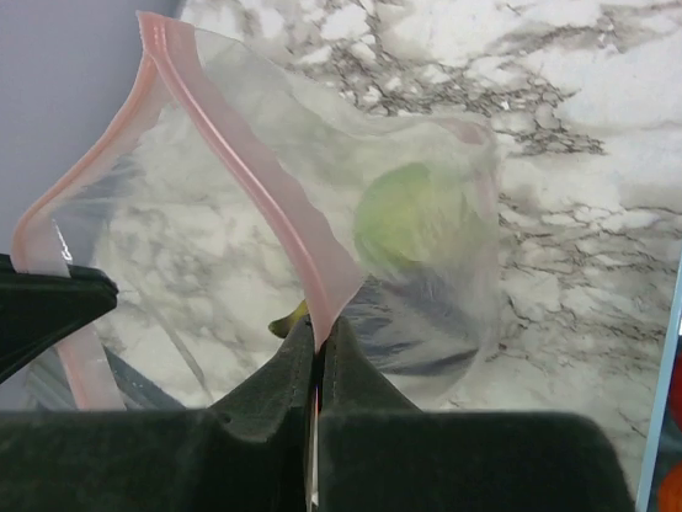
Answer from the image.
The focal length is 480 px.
distance between the surface at (x=270, y=0) and the surface at (x=589, y=3): 34.8 centimetres.
depth margin the surface at (x=411, y=104) over the surface at (x=678, y=97): 10.7 centimetres.
camera depth of the surface at (x=573, y=106): 38.4 centimetres.
farthest of the surface at (x=589, y=3) and the surface at (x=270, y=0): The surface at (x=270, y=0).
